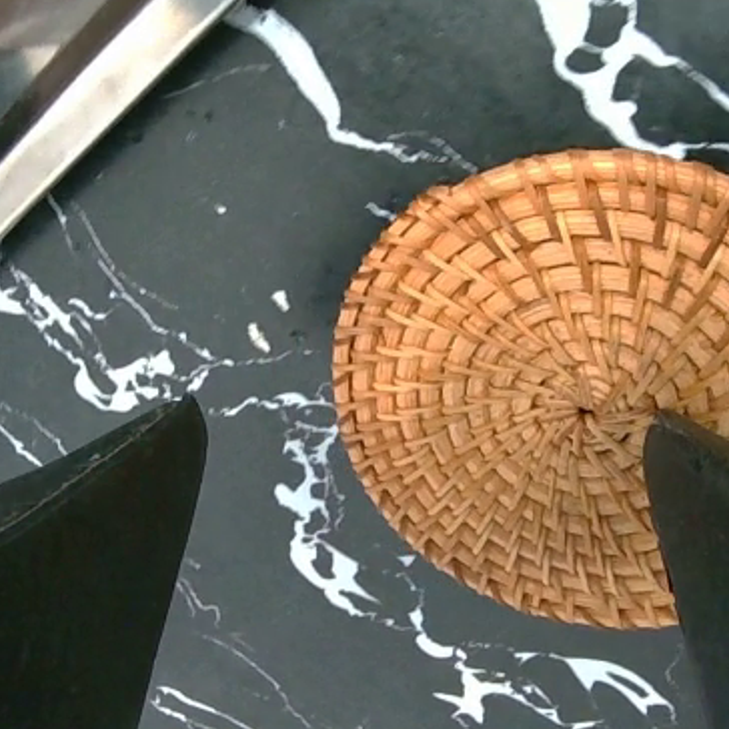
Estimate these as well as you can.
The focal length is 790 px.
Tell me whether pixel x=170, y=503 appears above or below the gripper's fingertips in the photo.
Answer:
below
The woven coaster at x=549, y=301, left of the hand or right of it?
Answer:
right
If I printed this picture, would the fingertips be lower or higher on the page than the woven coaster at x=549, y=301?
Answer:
lower
